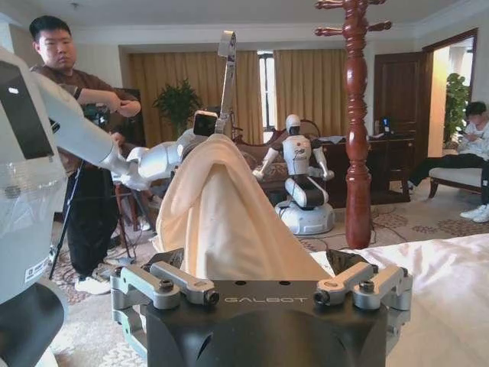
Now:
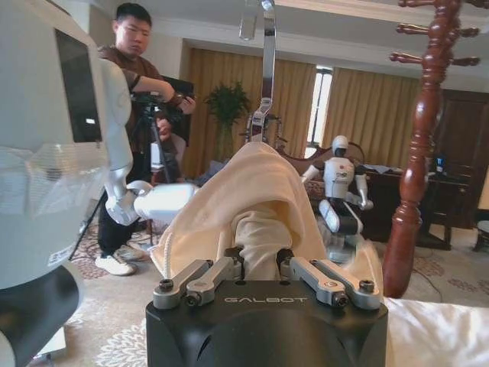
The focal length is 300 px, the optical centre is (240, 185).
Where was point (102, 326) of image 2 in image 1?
[94, 346]
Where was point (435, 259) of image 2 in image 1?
[398, 212]
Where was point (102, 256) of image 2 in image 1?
[81, 279]
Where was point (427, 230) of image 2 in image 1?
[387, 188]
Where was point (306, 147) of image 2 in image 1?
[263, 132]
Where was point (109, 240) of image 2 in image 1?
[84, 261]
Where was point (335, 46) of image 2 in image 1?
[271, 29]
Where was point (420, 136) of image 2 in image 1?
[354, 100]
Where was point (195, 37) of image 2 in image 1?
[132, 42]
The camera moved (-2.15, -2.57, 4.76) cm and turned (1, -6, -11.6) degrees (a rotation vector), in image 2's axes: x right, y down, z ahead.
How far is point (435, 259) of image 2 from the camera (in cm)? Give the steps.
Same point in image 1: (398, 212)
Lens distortion: small
Corrected for the turn = (398, 212) rotated by (-1, 6, 11.6) degrees = (431, 256)
Disparity in x = 431 − 435 = -4 px, too small to triangulate
Estimated depth ≈ 305.2 cm
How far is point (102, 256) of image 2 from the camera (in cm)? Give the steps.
Same point in image 1: (81, 279)
Lens distortion: small
Corrected for the turn = (81, 279) rotated by (-1, 6, 11.6) degrees = (103, 250)
Disparity in y = 250 − 256 = -6 px, too small to triangulate
Estimated depth ≈ 203.7 cm
